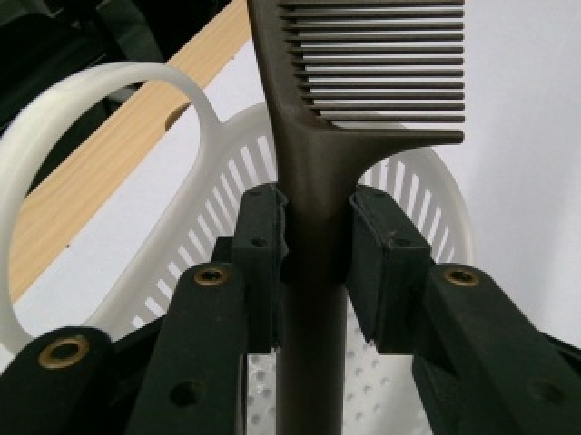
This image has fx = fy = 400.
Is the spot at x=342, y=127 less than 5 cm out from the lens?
no
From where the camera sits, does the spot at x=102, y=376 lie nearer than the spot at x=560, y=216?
yes
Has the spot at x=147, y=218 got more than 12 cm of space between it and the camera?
yes
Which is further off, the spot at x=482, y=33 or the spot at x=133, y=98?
The spot at x=133, y=98 is the more distant one.
